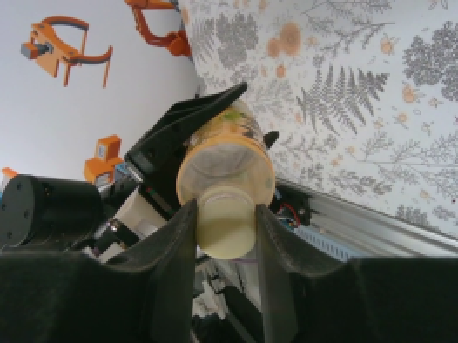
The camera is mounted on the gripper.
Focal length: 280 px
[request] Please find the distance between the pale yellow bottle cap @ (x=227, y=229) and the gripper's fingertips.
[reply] Around 18 mm.
